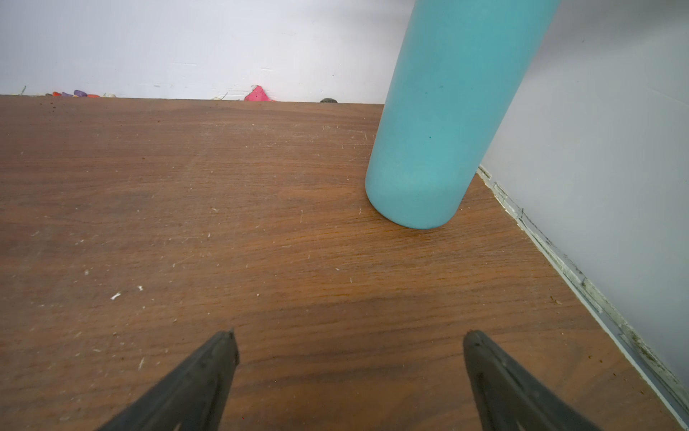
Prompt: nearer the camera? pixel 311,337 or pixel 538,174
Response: pixel 311,337

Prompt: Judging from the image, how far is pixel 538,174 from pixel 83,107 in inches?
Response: 23 in

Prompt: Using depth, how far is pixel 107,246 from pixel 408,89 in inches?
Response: 10 in

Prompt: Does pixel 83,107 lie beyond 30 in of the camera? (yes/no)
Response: no

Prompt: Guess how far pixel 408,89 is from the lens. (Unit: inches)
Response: 7 in

